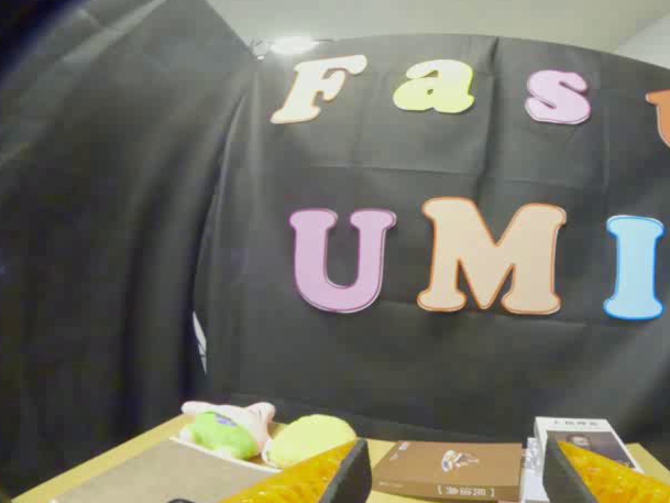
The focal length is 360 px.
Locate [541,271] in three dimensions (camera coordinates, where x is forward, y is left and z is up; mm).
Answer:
(776, -500, -46)

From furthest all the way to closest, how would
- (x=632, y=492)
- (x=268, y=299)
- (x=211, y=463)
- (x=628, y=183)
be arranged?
(x=268, y=299) > (x=628, y=183) > (x=211, y=463) > (x=632, y=492)

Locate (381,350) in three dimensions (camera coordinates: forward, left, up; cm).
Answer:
(90.3, -11.3, -29.4)

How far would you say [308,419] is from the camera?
2.067ft

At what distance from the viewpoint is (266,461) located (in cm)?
57.4

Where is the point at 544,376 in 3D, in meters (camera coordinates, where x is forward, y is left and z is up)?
(0.726, -0.502, -0.355)

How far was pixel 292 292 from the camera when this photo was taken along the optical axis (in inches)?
40.03

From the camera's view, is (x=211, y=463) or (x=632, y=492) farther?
(x=211, y=463)

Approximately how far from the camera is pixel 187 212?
1056 mm

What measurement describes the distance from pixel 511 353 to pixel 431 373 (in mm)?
213

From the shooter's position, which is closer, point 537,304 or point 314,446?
point 314,446

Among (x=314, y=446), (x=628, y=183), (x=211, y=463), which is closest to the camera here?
(x=211, y=463)

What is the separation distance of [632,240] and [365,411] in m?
0.90

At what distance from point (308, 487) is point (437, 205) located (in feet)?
2.88

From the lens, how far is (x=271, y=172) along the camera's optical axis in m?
1.11

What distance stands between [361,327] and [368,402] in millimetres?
237

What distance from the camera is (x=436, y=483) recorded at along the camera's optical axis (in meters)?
0.45

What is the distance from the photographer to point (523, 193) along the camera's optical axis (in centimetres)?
82.2

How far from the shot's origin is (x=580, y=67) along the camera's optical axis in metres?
0.81

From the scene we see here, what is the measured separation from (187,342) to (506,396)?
39.43 inches

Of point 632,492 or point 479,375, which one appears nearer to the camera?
point 632,492

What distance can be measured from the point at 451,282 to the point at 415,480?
0.55 m

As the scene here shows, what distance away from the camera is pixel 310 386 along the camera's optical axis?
96.6cm
